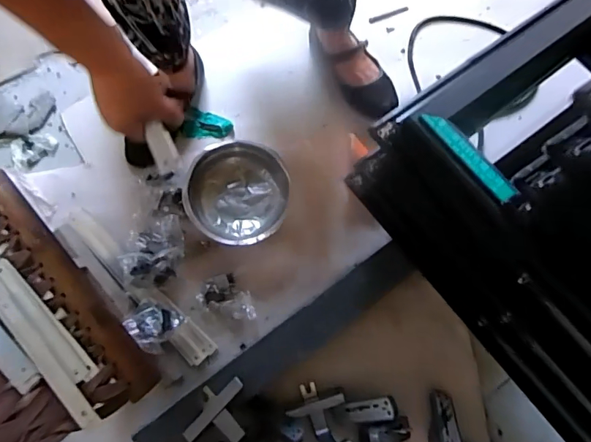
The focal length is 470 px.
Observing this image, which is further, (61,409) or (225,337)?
(225,337)

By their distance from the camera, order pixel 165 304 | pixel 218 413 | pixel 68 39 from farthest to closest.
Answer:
pixel 165 304
pixel 218 413
pixel 68 39

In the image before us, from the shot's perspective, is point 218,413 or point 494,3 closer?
point 218,413

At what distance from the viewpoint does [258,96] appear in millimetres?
937

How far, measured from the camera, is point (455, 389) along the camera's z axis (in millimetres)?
794

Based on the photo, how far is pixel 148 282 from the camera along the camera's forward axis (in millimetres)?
749

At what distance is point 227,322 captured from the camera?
770mm

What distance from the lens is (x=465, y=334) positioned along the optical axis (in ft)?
2.606

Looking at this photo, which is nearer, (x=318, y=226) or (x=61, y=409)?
(x=61, y=409)

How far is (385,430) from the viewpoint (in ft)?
2.258

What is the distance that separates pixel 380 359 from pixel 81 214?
1.851ft

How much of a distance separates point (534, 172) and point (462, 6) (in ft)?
2.313

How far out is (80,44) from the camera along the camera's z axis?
0.356 m

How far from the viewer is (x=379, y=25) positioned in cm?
98.9

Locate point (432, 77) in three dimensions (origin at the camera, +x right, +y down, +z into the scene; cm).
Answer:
(27.5, -29.5, 95.6)

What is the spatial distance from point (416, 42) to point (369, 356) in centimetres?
64.0

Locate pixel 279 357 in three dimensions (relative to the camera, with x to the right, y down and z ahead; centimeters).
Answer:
(-2.5, 19.6, 69.0)

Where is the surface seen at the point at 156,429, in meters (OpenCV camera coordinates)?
(-0.184, 0.273, 0.617)

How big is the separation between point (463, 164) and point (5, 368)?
558 millimetres

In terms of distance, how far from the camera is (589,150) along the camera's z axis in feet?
1.395

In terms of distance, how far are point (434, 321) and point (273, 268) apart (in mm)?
277

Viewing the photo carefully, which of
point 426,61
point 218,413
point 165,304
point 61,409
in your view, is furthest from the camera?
point 426,61

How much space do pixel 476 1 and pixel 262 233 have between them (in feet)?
2.455
